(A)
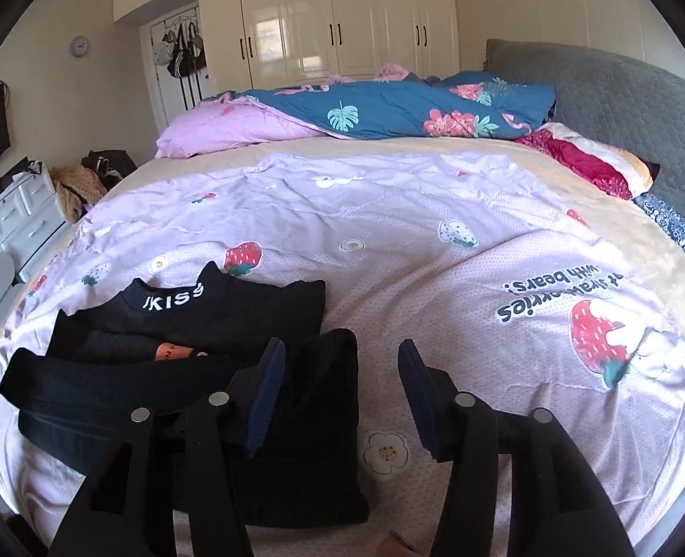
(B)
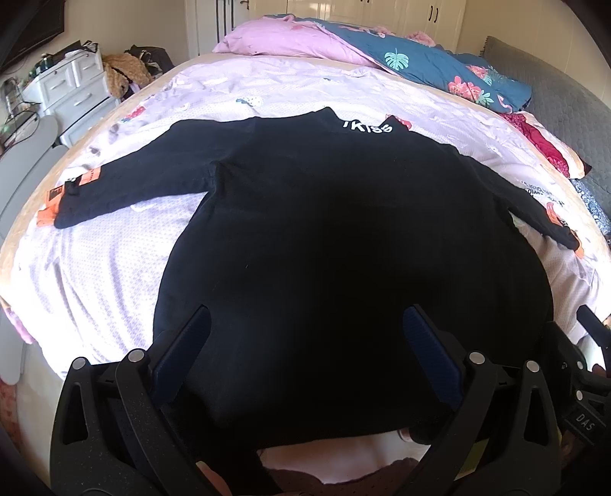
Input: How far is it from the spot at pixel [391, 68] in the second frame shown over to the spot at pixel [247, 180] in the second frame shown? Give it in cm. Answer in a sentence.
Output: distance from the spot at pixel [391, 68] in the second frame shown to the spot at pixel [247, 180] in the second frame shown is roughly 101.9cm
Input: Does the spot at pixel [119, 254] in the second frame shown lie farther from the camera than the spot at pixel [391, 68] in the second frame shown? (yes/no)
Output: No.
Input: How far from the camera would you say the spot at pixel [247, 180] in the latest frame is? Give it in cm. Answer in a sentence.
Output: From where the picture was taken, the spot at pixel [247, 180] in the latest frame is about 23.4cm away.
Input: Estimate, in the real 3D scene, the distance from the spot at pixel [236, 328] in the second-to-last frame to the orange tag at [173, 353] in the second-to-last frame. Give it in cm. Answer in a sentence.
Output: A string stretched from the spot at pixel [236, 328] in the second-to-last frame to the orange tag at [173, 353] in the second-to-last frame would measure 7.1cm.
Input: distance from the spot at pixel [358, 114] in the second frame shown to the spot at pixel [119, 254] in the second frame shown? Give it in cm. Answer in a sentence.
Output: The direct distance between the spot at pixel [358, 114] in the second frame shown and the spot at pixel [119, 254] in the second frame shown works out to 45.4cm.
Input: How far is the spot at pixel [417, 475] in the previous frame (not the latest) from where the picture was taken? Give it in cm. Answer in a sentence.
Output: The spot at pixel [417, 475] in the previous frame (not the latest) sits 14.0cm from the camera.
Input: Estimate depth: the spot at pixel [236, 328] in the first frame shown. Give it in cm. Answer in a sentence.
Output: Looking through the camera, the spot at pixel [236, 328] in the first frame shown is about 24.9cm away.
